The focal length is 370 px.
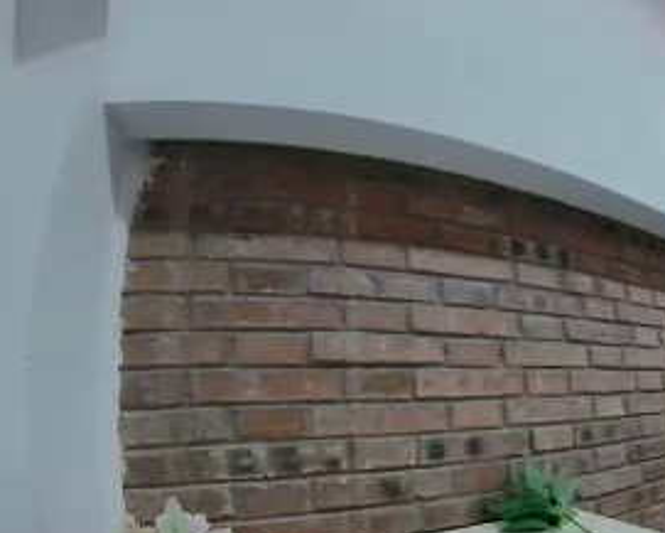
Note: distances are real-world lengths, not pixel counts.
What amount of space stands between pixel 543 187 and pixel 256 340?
641mm

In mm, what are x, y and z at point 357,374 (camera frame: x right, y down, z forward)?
(37, 175, 594)

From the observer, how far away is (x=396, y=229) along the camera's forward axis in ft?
2.342

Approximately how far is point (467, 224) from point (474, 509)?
56.7cm

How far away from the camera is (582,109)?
75.1cm

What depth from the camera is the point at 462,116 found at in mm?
646

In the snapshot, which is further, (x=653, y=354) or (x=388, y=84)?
(x=653, y=354)

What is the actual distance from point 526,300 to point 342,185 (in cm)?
43.6

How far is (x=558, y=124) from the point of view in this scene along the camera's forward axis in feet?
2.313

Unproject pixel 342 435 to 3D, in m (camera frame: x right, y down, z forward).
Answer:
(0.008, 0.265, 0.550)

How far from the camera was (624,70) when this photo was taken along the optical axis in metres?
0.898

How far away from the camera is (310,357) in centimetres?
59.5

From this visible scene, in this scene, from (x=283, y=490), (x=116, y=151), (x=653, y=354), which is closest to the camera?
(x=283, y=490)

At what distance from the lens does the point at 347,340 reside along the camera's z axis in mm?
615

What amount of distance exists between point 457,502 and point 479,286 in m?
0.421

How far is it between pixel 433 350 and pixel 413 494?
0.855ft

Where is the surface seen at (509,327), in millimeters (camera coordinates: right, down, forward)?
(348, 109, 675)

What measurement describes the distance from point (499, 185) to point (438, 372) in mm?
461

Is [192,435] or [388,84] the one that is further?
[388,84]

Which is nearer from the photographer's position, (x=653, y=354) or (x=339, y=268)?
(x=339, y=268)

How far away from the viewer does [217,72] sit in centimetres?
59.1

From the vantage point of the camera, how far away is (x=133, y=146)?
65.1cm

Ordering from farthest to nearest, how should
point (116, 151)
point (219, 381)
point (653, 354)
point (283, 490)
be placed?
1. point (653, 354)
2. point (116, 151)
3. point (219, 381)
4. point (283, 490)
